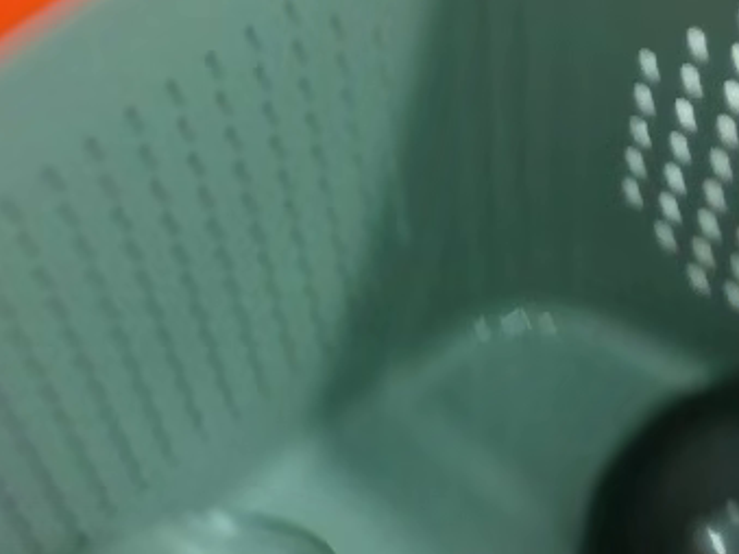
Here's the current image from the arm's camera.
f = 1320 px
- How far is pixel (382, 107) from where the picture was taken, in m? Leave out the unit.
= 0.306
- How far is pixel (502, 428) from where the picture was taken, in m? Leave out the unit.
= 0.365
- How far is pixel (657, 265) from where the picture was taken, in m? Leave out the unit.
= 0.352
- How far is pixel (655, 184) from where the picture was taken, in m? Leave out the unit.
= 0.332
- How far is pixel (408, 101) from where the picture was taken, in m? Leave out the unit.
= 0.311
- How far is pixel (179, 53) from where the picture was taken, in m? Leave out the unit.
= 0.252
